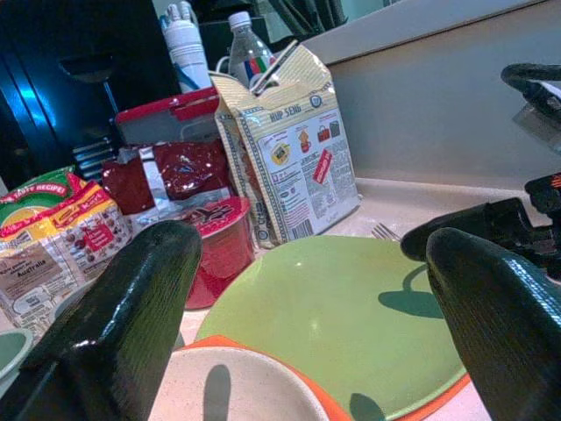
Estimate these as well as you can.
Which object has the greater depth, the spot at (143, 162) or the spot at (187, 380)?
The spot at (143, 162).
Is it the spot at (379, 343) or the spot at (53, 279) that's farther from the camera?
The spot at (53, 279).
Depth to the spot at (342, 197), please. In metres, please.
~0.478 m.
